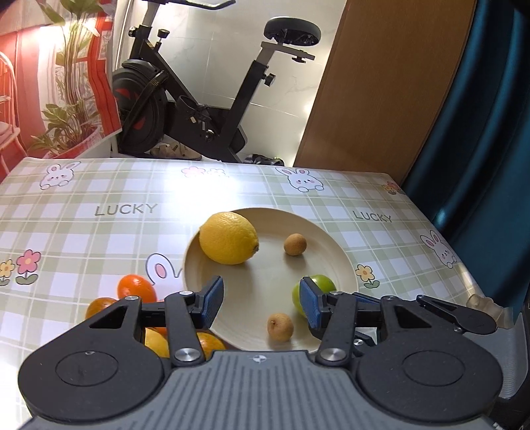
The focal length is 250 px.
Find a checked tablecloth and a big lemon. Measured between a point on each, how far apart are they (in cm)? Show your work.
Checked tablecloth: pixel (99, 232), depth ≈ 26.4 cm
Big lemon: pixel (229, 238), depth ≈ 24.2 cm
Difference in the image plane ≈ 17.1 cm
Depth difference = 26.4 − 24.2 = 2.2 cm
Straight-line distance = √(difference in the image plane² + depth difference²) = √(17.1² + 2.2²) = 17.2 cm
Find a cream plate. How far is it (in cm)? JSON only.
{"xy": [265, 284], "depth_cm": 26.4}
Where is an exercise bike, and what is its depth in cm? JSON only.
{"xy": [199, 109], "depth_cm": 75.1}
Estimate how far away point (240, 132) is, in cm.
99.6
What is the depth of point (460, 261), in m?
0.388
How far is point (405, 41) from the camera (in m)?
0.375
